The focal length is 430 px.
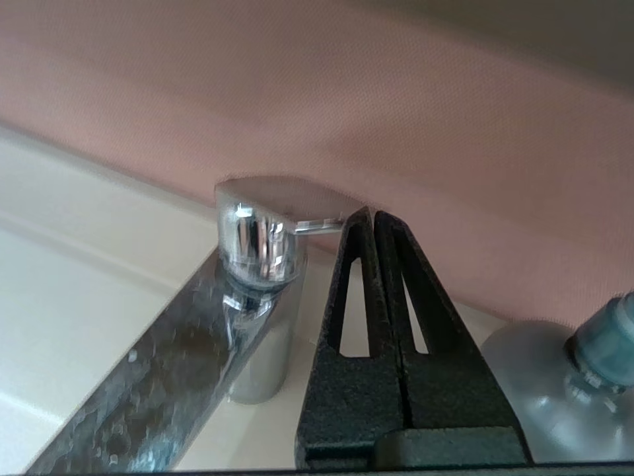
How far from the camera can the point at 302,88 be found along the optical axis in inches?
8.90

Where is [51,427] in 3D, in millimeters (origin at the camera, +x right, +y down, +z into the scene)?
(-151, 108, 247)

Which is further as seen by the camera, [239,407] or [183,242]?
[183,242]

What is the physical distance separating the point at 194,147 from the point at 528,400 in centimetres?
23.7

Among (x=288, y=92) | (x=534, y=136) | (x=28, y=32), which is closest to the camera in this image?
(x=534, y=136)

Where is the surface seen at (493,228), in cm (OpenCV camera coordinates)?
(9.8, -0.5, 22.9)

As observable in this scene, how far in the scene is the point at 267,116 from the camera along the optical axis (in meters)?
0.246

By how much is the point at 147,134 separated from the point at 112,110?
28 millimetres

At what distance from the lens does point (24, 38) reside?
0.918ft

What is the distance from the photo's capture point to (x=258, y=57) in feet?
0.740

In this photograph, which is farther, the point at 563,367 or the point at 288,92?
the point at 288,92

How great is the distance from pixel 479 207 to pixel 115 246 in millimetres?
269

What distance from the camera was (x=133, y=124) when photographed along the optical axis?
0.290 meters

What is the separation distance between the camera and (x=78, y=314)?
0.296m

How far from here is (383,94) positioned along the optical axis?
21.1 centimetres

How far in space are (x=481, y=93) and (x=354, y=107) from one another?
6.4 cm

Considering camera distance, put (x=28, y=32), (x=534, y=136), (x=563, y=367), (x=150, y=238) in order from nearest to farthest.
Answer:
(x=563, y=367) → (x=534, y=136) → (x=28, y=32) → (x=150, y=238)

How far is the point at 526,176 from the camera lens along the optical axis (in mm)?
205

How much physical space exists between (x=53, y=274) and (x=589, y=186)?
34.8 centimetres

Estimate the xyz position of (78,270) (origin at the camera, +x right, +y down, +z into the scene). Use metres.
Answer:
(-0.175, 0.024, 0.320)

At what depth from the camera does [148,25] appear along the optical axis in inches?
9.47

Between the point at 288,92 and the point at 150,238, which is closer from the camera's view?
the point at 288,92

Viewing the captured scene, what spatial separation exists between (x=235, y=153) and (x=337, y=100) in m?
0.081
